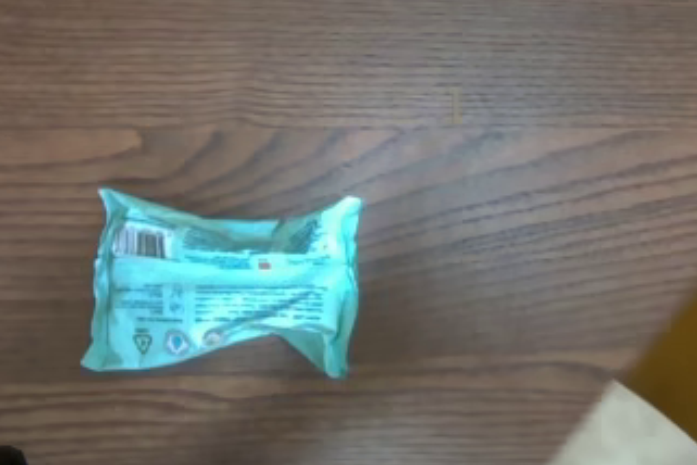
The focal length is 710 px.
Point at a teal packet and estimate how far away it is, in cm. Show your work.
Pixel: (207, 283)
Edges: (95, 280), (357, 289)
Size in the image = √((357 − 95)² + (289 − 280)²) = 262 px
Real size ≈ 12.3 cm
Depth = focal length × real size / size in the image = 710 × 12.3 / 262 = 33.3 cm
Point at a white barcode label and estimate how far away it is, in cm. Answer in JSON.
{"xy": [140, 240], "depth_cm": 32.1}
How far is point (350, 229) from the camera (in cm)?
33.4
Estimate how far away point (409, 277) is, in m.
0.37
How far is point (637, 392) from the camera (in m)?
0.38
